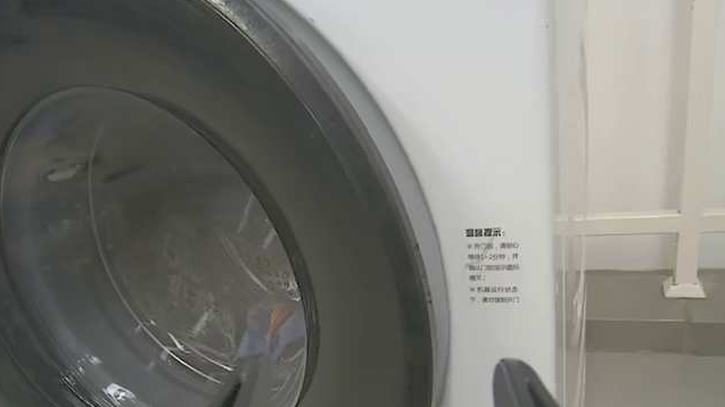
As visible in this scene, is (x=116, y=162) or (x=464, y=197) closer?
(x=464, y=197)

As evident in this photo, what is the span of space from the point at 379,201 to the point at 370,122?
4.5 centimetres

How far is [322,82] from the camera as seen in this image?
27.7 centimetres

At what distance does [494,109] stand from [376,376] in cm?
15.5

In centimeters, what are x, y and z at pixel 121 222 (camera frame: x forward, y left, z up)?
(46.9, 20.2, -1.6)

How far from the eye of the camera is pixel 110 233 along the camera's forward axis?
1.558ft

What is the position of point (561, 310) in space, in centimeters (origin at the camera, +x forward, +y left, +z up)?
(31.0, -11.4, -6.1)

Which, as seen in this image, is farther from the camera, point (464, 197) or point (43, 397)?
point (43, 397)

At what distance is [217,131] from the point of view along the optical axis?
316mm

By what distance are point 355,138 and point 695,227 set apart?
2.917ft

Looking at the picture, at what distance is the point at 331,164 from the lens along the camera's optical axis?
27.4 cm

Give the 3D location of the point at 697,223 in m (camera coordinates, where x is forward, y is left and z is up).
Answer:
(0.946, -0.575, -0.034)

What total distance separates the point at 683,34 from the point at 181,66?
0.862 m

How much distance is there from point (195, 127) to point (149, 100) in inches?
1.44

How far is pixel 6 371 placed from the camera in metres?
0.472

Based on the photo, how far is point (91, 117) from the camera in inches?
15.69

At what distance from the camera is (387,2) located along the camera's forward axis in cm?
29.1

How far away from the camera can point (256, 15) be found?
10.93 inches

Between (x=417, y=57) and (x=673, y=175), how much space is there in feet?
2.724

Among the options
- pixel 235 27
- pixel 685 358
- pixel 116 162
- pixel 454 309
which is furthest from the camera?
pixel 685 358

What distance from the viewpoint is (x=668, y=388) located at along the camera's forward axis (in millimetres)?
872

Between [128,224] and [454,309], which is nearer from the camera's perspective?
[454,309]

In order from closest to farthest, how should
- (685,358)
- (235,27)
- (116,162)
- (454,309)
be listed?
(235,27) → (454,309) → (116,162) → (685,358)
